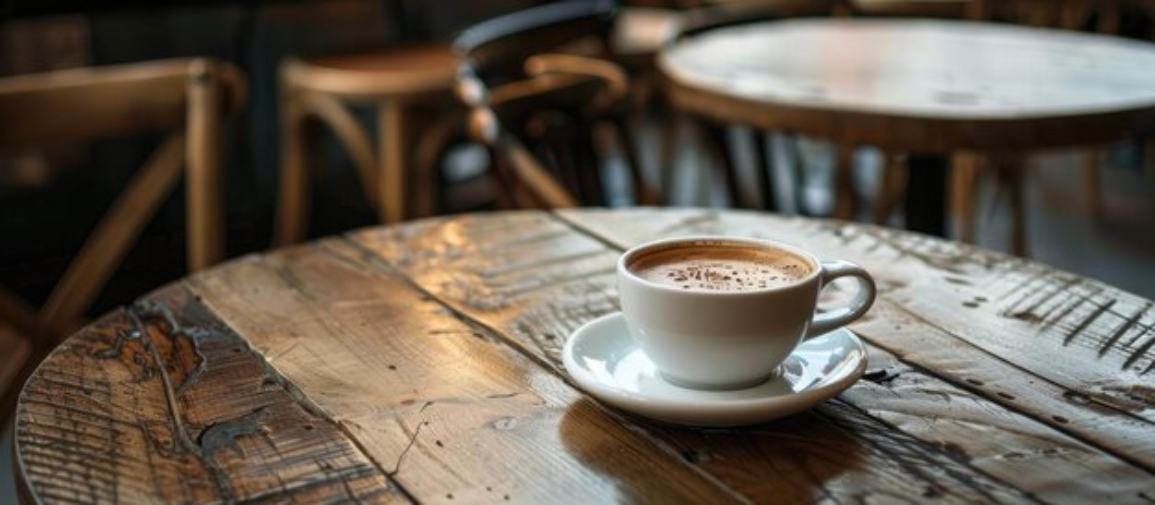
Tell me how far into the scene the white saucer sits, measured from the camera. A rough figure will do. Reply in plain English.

Looks like 93 cm.

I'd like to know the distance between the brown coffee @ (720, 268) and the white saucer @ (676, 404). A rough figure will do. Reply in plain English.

I'd say 9 cm.

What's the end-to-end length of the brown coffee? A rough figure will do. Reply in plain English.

I'd guess 9 cm.

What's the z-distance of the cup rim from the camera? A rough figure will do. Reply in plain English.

Approximately 102 cm.

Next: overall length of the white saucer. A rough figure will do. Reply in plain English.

around 14 cm

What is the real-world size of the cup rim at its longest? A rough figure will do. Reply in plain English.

It measures roughly 10 cm.

